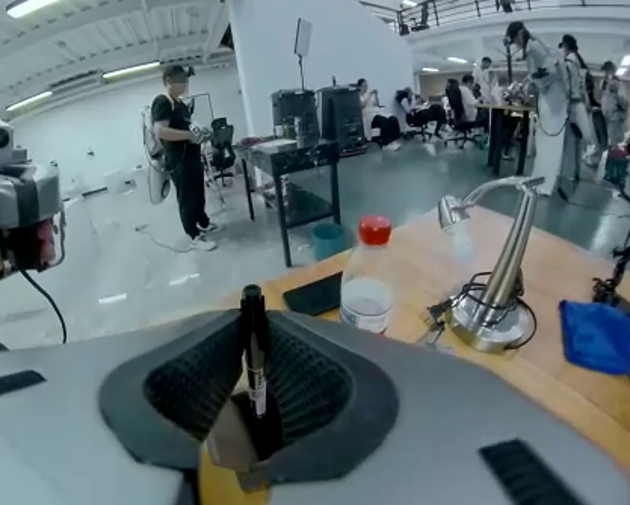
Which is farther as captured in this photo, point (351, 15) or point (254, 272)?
point (351, 15)

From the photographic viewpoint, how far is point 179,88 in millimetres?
1471

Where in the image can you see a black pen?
(253, 369)

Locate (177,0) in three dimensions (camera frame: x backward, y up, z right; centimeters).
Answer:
(-136.7, 300.3, -148.0)

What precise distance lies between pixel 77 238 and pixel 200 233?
1748 millimetres

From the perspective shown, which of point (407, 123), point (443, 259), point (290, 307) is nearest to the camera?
point (290, 307)

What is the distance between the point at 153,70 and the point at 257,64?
3029 millimetres

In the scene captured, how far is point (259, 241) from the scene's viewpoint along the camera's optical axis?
2.198 meters

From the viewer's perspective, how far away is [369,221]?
0.770ft

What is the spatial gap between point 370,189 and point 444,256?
201.7 centimetres

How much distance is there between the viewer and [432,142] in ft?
12.429

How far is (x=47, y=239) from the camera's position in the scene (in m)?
0.096

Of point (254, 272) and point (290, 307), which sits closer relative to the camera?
point (290, 307)

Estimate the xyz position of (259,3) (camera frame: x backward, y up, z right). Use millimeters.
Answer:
(-1727, 2995, -491)

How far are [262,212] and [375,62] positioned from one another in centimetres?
321.3

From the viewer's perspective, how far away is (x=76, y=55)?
156.9 cm

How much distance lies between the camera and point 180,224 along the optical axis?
253.8 centimetres

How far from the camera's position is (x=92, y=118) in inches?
107.73
